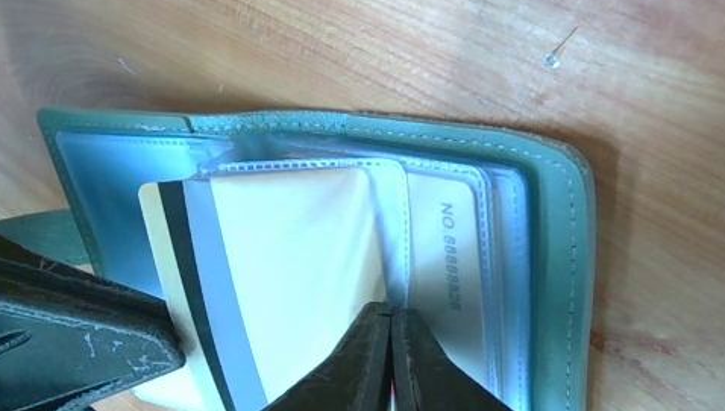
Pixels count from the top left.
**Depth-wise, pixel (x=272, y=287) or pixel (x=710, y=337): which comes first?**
pixel (x=710, y=337)

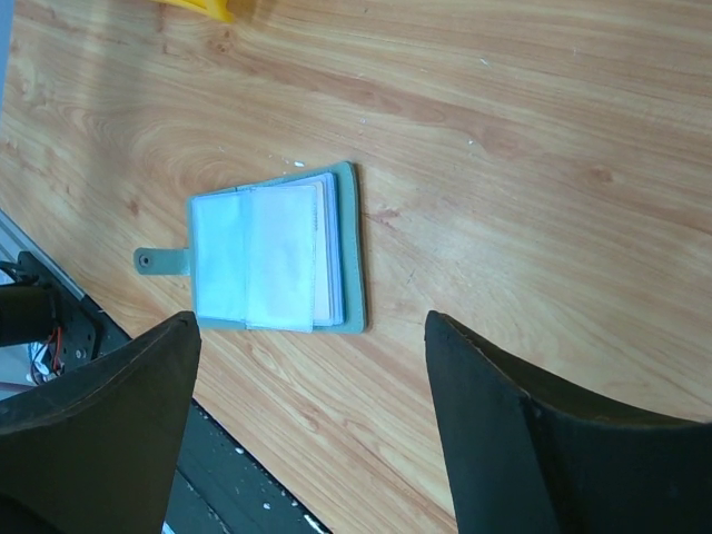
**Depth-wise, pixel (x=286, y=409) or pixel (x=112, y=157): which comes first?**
pixel (x=286, y=409)

